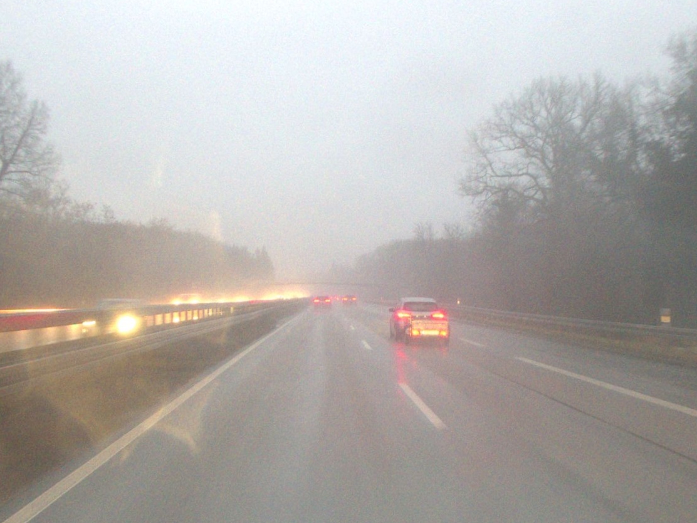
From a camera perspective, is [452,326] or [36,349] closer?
[36,349]

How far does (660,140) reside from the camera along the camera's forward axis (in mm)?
60875

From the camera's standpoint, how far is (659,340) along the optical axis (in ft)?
101

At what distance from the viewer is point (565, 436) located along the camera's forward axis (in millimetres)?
11446

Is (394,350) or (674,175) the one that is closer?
(394,350)

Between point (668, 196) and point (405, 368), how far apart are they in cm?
3383

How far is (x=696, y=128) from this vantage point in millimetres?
59830

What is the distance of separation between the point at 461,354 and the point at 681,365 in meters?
6.61

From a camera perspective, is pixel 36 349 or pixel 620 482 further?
pixel 36 349

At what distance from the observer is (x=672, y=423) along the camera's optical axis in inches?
501

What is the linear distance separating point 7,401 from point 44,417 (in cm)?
98

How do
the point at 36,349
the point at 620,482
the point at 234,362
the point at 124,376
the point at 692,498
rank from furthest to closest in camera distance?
the point at 234,362
the point at 124,376
the point at 36,349
the point at 620,482
the point at 692,498

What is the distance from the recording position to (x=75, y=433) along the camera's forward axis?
10.5 m

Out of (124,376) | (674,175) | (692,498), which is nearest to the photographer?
(692,498)

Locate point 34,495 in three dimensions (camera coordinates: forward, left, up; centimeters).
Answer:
(757, 236, -168)

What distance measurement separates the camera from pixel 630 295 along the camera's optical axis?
3104 cm

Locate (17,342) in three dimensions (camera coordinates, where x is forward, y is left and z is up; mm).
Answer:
(11944, 3912, -920)

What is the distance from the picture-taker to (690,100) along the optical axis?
5872 centimetres

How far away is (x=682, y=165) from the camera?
61.8m

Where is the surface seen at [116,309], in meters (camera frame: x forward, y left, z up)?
(35.99, 8.26, -1.63)

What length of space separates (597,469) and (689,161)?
56065 mm

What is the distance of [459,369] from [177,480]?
24100 mm

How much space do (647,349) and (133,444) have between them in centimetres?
2341
